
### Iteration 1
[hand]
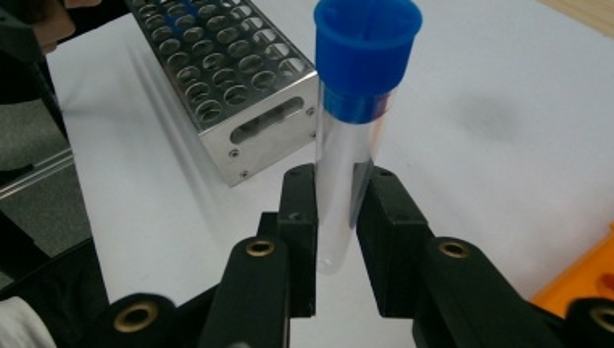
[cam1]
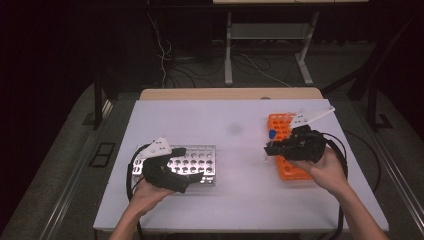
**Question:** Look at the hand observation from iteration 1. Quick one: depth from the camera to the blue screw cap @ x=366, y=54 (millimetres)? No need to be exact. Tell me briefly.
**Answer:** Maybe 50 mm.


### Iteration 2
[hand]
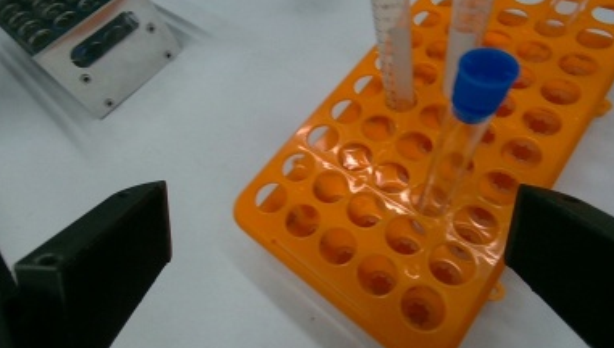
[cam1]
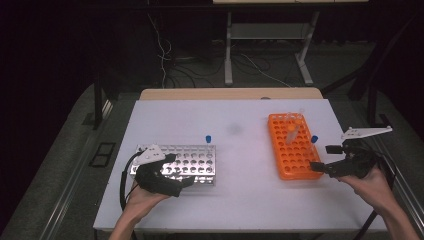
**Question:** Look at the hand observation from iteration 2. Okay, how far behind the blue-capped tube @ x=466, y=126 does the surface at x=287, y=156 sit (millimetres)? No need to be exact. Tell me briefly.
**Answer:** My estimate is 79 mm.

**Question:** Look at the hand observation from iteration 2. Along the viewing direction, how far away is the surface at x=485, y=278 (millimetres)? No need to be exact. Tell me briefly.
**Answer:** Looks like 147 mm.

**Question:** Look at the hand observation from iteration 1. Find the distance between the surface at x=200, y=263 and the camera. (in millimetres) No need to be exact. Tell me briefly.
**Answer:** Estimated at 270 mm.

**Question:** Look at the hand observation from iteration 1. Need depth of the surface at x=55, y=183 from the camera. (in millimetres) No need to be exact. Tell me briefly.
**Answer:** 1208 mm or so.

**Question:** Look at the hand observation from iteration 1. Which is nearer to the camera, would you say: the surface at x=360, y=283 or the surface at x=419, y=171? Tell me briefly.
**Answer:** the surface at x=360, y=283

